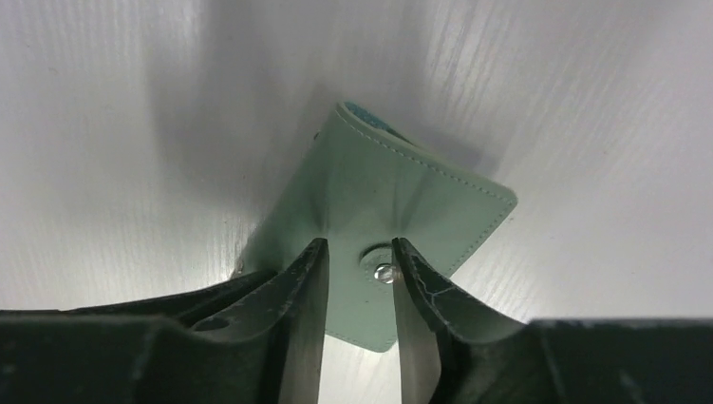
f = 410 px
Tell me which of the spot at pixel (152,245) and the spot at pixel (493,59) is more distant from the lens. spot at pixel (152,245)
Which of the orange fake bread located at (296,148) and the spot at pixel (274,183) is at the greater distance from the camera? No orange fake bread in view.
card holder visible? Yes.
